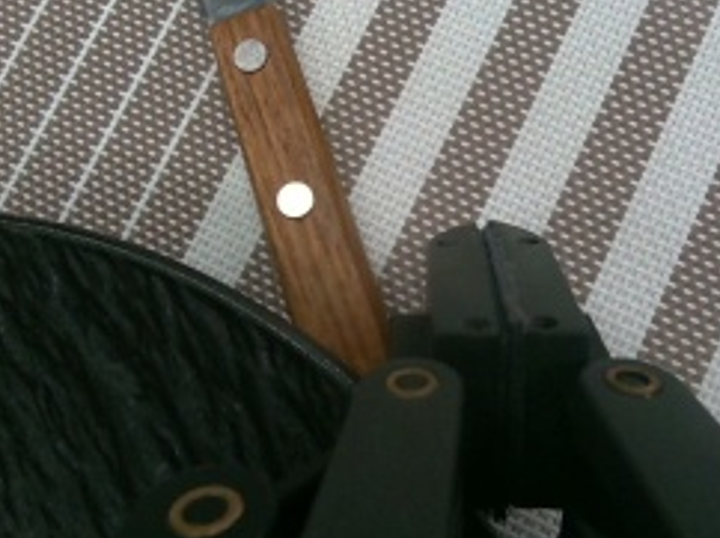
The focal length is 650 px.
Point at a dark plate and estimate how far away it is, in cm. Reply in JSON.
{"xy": [31, 367], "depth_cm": 9.8}
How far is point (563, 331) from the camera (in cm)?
7.4
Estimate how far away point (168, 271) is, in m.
0.09
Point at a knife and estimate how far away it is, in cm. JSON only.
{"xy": [331, 295], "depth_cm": 10.3}
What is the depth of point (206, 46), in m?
0.12
